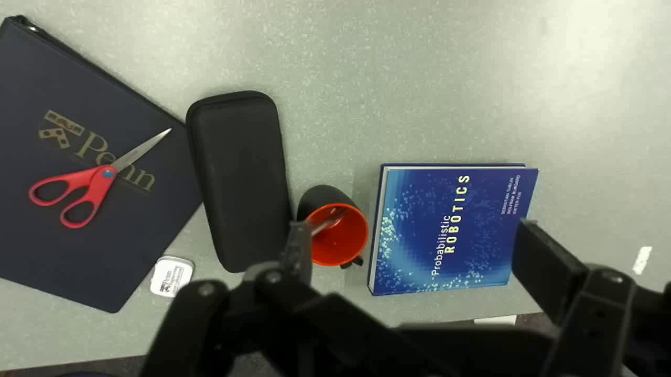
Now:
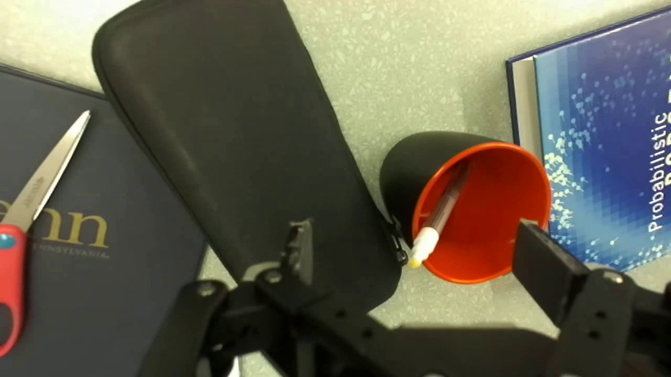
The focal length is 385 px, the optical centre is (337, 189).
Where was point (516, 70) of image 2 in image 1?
[384, 171]
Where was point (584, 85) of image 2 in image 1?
[410, 190]
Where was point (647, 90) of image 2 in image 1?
[441, 202]
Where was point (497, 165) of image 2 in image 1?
[353, 214]
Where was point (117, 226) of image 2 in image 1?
[160, 183]
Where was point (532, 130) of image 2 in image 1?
[381, 203]
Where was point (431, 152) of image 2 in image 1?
[322, 198]
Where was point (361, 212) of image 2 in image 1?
[282, 215]
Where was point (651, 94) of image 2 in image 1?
[443, 205]
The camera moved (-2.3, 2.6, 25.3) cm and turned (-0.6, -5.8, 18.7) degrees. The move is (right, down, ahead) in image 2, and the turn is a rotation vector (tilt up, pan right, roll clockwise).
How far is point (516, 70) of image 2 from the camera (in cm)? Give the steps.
Match in image 1: (384, 171)
Lens distortion: small
Corrected for the turn = (384, 171) rotated by (0.6, 5.8, -18.7) degrees = (414, 146)
Disparity in x = 414 - 516 = -102 px
Pixels from centre = 414 - 337 = 77 px
Depth = (focal length · move right - pixels from centre · move ahead) / disparity = (385 · (-2.3) - 77 · 25.3) / (-102) = (-885.5 - 1948.1) / (-102) = -2833.6 / (-102) = 27.8 cm
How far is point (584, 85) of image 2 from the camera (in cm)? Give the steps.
Match in image 1: (410, 190)
Lens distortion: small
Corrected for the turn = (410, 190) rotated by (0.6, 5.8, -18.7) degrees = (446, 156)
Disparity in x = 446 - 584 = -138 px
Pixels from centre = 446 - 337 = 109 px
Depth = (focal length · move right - pixels from centre · move ahead) / disparity = (385 · (-2.3) - 109 · 25.3) / (-138) = (-885.5 - 2757.7) / (-138) = -3643.2 / (-138) = 26.4 cm
